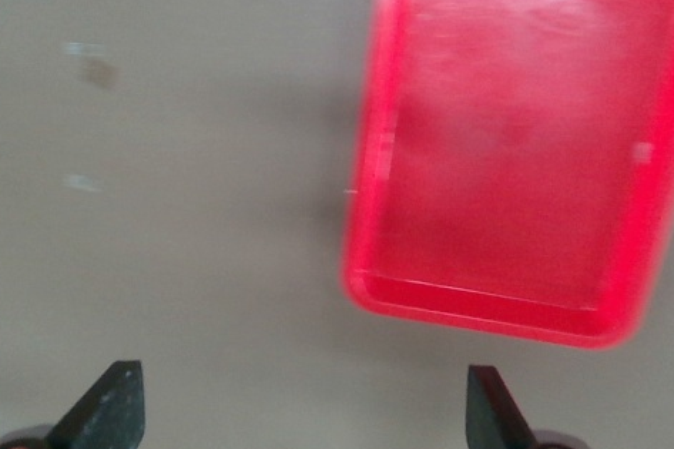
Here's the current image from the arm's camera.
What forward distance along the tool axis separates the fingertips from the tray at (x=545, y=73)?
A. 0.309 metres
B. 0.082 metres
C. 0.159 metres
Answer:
A.
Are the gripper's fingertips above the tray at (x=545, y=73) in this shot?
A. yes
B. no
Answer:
B.
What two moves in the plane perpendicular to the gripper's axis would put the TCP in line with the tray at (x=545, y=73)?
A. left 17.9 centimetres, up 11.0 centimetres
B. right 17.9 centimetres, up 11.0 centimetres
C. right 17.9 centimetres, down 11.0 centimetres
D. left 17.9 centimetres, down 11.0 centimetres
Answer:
B.
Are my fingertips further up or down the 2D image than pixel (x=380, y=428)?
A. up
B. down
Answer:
A.
